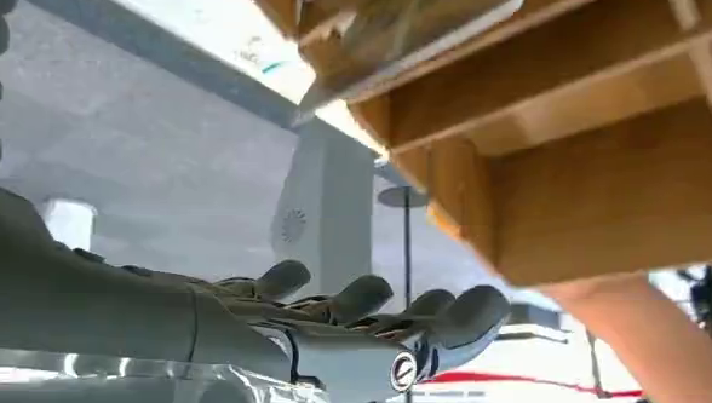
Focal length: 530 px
- Find the distance between the box at column 609, row 165 and the camera. [meters] Reply in plain English.
- In this image, the depth of the box at column 609, row 165 is roughly 0.211 m.
- Find the distance between point column 671, row 243 and the camera. [meters] Reply in plain English.
- In this image, the depth of point column 671, row 243 is roughly 0.189 m.
- Find the distance between point column 475, row 88 and the camera. [meters] Reply in plain English.
- In this image, the depth of point column 475, row 88 is roughly 0.174 m.
